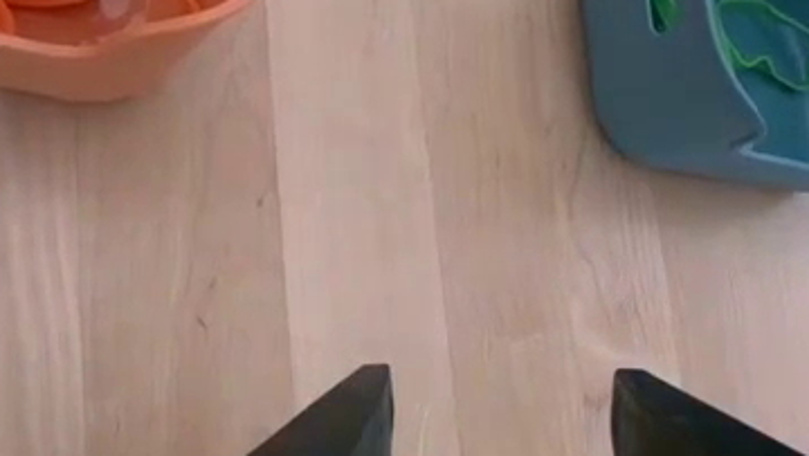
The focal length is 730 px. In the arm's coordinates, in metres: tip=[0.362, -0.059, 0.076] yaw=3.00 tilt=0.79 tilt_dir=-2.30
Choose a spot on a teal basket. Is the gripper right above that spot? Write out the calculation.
Teal basket: pixel (780, 70)
Where the gripper would land: (313, 430)
Gap right in the picture ≈ 0.202 m
Gap up in the picture ≈ 0.158 m
Picture right, in the arm's axes = (cos(yaw), sin(yaw)) = (cos(3.00), sin(3.00)) = (-0.990, 0.141)
Picture up, in the arm's axes = (-sin(yaw), cos(yaw)) = (-0.141, -0.990)
Move = gap right · picture right + gap up · picture up = 0.202 · (-0.990, 0.141) + 0.158 · (-0.141, -0.990) = (-0.222, -0.128) m
Target = tip + move = (0.362, -0.059) + (-0.222, -0.128) = (0.140, -0.187) m
Length of the move = √((-0.222)² + (-0.128)²) = 0.256 m
Lined up (within 0.02 m)? 0.256 ≥ 0.02, so no
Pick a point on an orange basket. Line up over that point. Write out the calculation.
Orange basket: pixel (86, 55)
Where the gripper would land: (313, 430)
Gap right in the picture ≈ -0.062 m
Gap up in the picture ≈ 0.060 m
Picture right, in the arm's axes = (cos(yaw), sin(yaw)) = (cos(3.00), sin(3.00)) = (-0.990, 0.141)
Picture up, in the arm's axes = (-sin(yaw), cos(yaw)) = (-0.141, -0.990)
Move = gap right · picture right + gap up · picture up = -0.062 · (-0.990, 0.141) + 0.060 · (-0.141, -0.990) = (0.053, -0.068) m
Target = tip + move = (0.362, -0.059) + (0.053, -0.068) = (0.415, -0.127) m
Length of the move = √(0.053² + (-0.068)²) = 0.086 m
Lined up before the move (within 0.02 m)? 0.086 ≥ 0.02, so no
